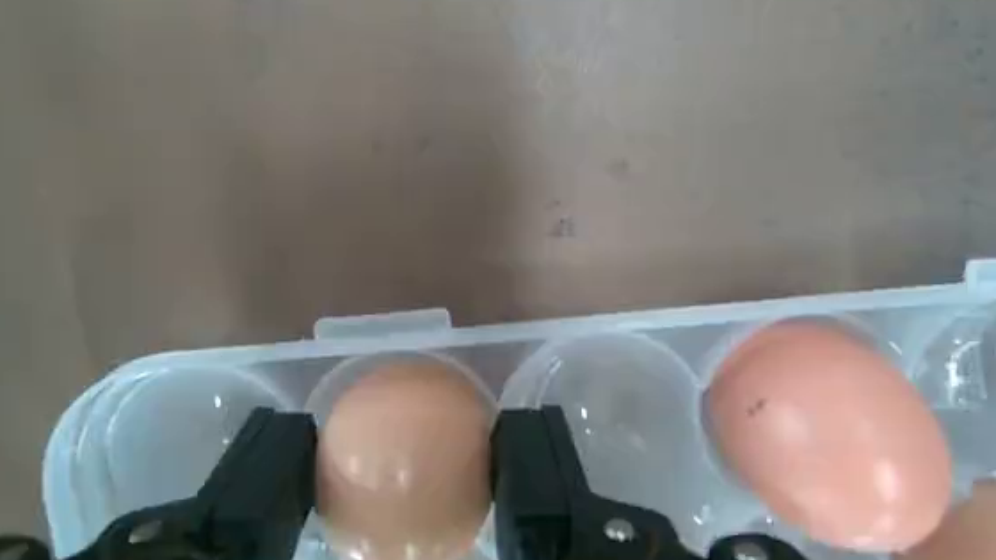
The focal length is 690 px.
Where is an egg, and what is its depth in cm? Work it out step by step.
Location: (827, 432)
Endpoints: (769, 505), (901, 373)
Size in the image = sqrt((901 - 769)^2 + (505 - 373)^2) = 187 px
True size ≈ 4.0 cm
Distance from the camera = focal length * true size / size in the image = 690 * 4.0 / 187 = 14.8 cm
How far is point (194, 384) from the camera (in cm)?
16.6
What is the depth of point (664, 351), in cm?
16.0
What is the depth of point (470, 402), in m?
0.133
